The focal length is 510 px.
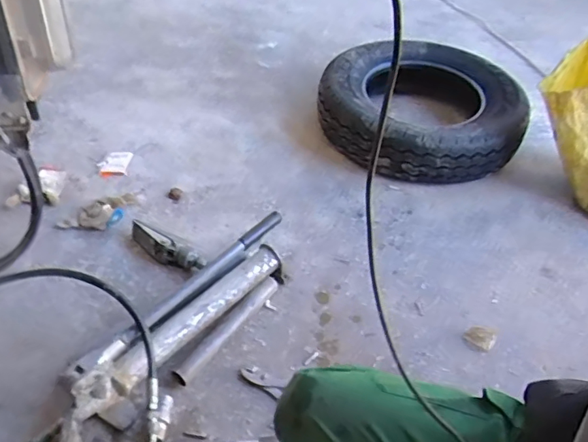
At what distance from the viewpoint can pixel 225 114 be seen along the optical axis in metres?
1.630

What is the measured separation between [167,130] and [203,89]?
24.9cm

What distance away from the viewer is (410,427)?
0.574 meters

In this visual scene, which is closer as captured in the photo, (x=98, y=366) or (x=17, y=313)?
(x=98, y=366)

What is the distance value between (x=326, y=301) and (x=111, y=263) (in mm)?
495

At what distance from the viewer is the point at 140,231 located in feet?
3.841

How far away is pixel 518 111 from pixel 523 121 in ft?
0.129

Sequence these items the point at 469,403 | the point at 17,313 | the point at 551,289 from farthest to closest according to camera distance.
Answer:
1. the point at 551,289
2. the point at 17,313
3. the point at 469,403

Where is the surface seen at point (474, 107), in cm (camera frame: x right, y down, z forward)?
(61.4, -38.6, 173.4)

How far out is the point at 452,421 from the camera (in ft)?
1.918

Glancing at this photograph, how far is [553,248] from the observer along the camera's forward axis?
1.249 meters

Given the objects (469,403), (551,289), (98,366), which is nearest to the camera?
(469,403)

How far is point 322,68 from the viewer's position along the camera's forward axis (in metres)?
2.003

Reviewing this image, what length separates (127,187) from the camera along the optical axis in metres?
1.356

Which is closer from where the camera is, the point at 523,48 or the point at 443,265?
the point at 443,265

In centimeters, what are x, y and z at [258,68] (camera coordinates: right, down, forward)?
(-13.5, -57.4, 192.8)

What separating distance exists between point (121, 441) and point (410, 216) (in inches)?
33.15

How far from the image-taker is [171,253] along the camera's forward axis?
3.723 feet

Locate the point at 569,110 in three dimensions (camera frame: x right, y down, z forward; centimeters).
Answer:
(64.7, -25.9, 119.8)

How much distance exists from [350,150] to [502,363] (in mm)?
688

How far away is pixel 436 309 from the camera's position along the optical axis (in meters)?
1.112

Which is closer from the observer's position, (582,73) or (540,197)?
(582,73)

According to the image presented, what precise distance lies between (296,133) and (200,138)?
286mm
